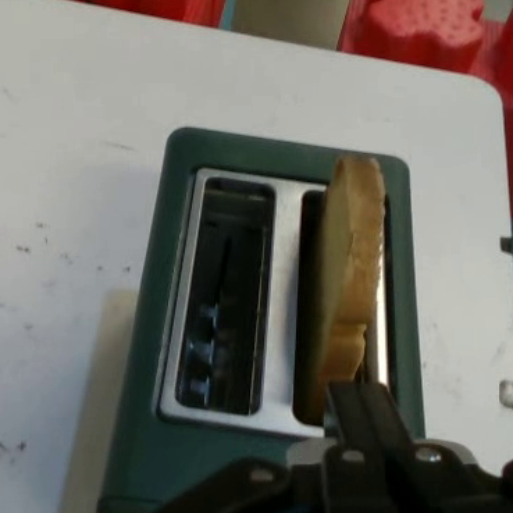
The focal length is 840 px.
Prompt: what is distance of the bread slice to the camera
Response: 33.0 cm

